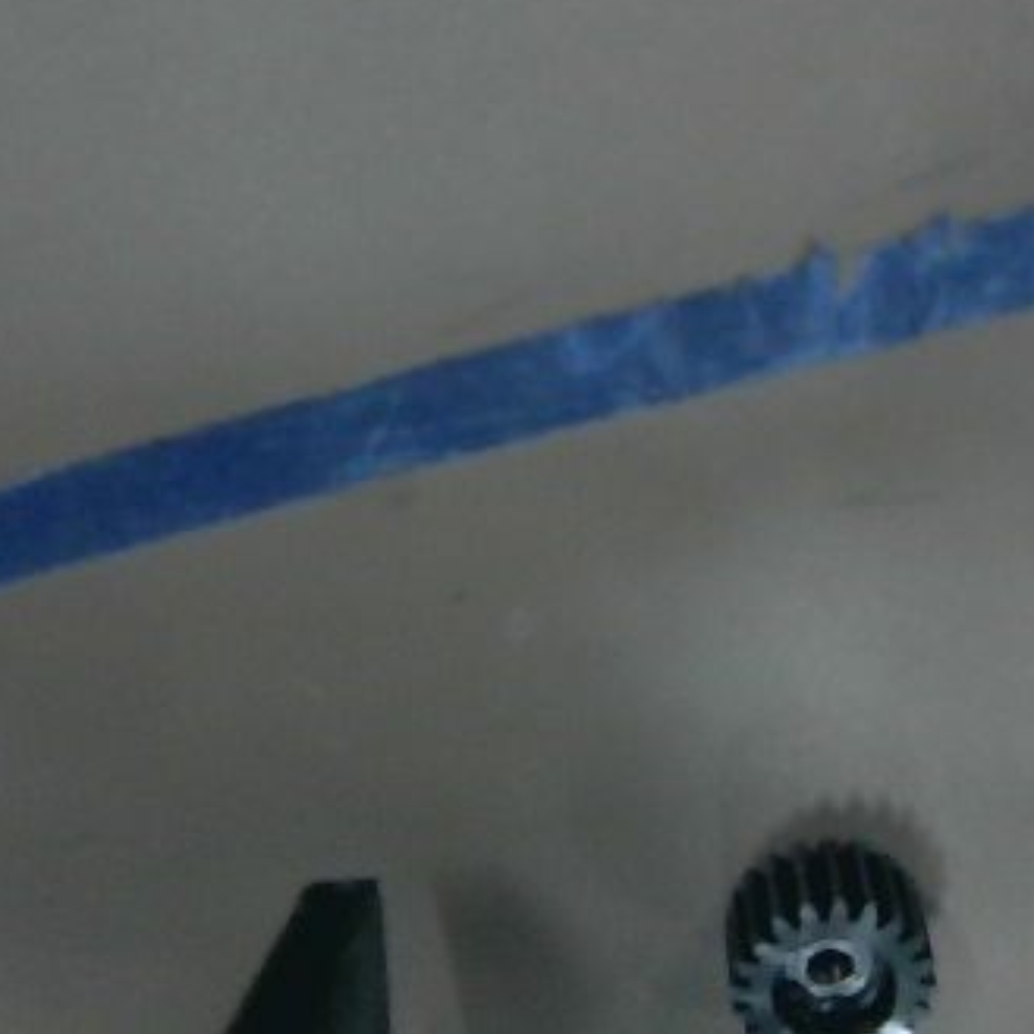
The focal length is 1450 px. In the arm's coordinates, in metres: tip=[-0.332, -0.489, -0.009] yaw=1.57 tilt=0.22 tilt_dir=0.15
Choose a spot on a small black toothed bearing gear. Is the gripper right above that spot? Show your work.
Small black toothed bearing gear: at (831, 953)
Spot straight below the gripper: (809, 907)
Offset right in the image ≈ 0.002 m
Offset up in the image ≈ -0.002 m
Image right, in the arm's axes = (cos(yaw), sin(yaw)) = (cos(1.57), sin(1.57)) = (0.001, 1.000)
Image up, in the arm's axes = (-sin(yaw), cos(yaw)) = (-1.000, 0.001)
Move = offset right * image right + offset up * image up = 0.002 * (0.001, 1.000) + (-0.002) * (-1.000, 0.001) = (0.002, 0.002) m
Goal = tip + move = (-0.332, -0.489) + (0.002, 0.002) = (-0.330, -0.487) m
Distance to move = sqrt(0.002^2 + 0.002^2) = 0.003 m
Lined up (within 0.02 m)? 0.003 < 0.02, so yes
